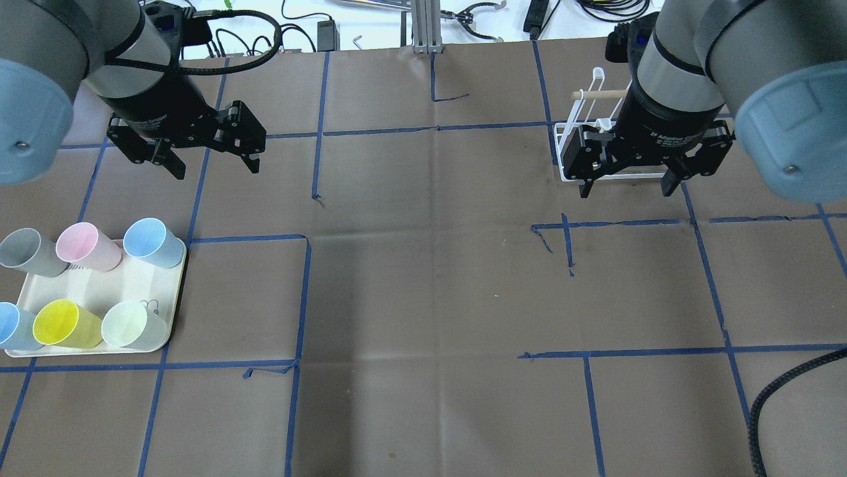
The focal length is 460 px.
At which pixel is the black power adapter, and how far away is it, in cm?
(327, 35), 121.2 cm
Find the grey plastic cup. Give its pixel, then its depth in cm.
(22, 249), 86.0 cm
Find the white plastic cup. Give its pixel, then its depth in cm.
(128, 324), 80.3 cm
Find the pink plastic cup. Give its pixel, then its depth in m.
(81, 244), 0.862 m
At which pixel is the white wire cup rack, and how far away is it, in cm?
(595, 108), 97.5 cm
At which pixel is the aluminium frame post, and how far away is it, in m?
(426, 36), 1.027 m
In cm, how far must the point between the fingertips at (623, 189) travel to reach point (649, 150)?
12.6
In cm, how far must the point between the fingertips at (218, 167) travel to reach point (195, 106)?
12.9
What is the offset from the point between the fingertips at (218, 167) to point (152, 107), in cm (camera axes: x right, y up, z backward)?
1.0, 3.0, 15.4
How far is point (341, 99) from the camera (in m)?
1.033
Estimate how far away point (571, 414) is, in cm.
74.0
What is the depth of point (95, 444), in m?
0.761
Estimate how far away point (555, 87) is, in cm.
100.6
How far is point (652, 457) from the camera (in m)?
0.710
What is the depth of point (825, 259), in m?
0.826
